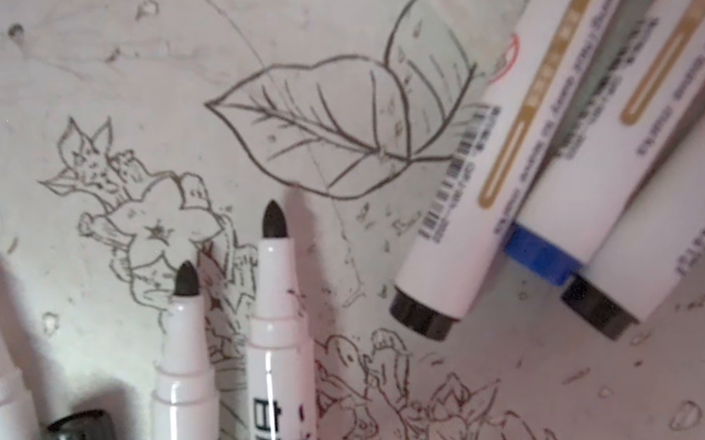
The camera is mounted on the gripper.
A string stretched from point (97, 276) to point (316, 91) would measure 2 inches.
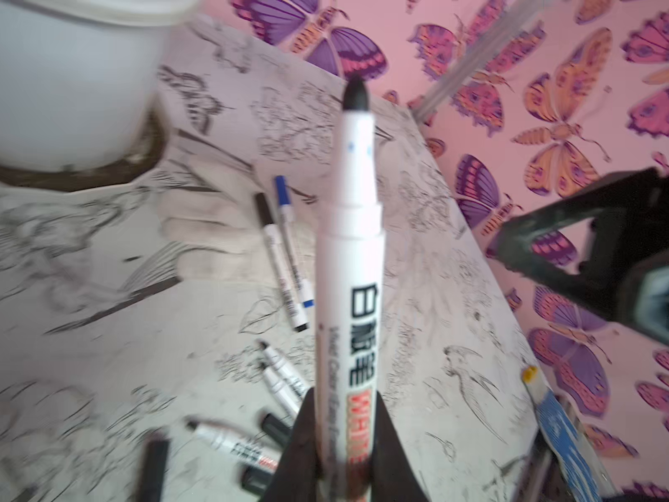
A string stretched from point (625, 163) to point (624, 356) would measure 14 inches.
